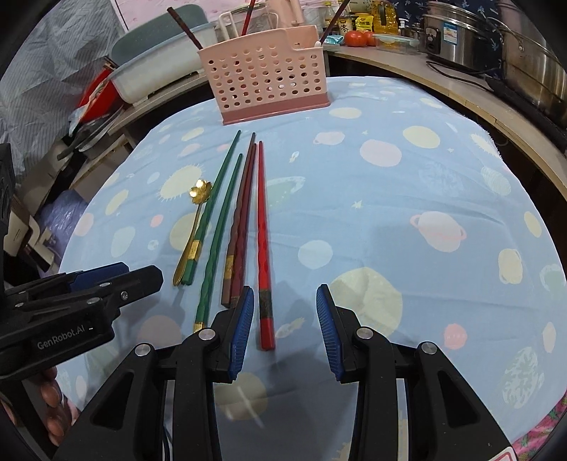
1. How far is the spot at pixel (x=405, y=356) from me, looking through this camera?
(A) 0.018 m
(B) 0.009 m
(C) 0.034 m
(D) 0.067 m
D
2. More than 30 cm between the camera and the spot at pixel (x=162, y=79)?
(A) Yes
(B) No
A
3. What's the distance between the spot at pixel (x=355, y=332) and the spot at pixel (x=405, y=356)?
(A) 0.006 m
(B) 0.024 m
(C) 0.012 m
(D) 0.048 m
B
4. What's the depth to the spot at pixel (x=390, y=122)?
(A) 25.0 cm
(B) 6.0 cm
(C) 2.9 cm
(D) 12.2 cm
A
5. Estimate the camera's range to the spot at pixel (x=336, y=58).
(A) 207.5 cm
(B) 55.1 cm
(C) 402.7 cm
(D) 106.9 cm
B
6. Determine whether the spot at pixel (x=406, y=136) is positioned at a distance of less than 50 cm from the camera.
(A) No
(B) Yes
B
